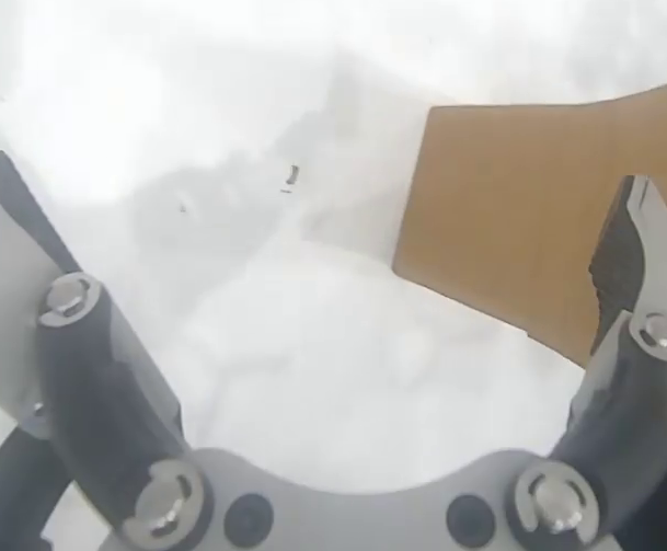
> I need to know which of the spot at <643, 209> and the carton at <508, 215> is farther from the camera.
the carton at <508, 215>
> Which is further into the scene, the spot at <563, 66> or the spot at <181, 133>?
The spot at <563, 66> is more distant.
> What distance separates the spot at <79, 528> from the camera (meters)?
I'd say 0.206 m.
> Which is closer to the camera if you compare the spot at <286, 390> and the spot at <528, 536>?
The spot at <528, 536>.
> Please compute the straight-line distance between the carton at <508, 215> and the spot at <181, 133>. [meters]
I get 0.119 m.
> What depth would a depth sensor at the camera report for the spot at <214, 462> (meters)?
That's 0.071 m.
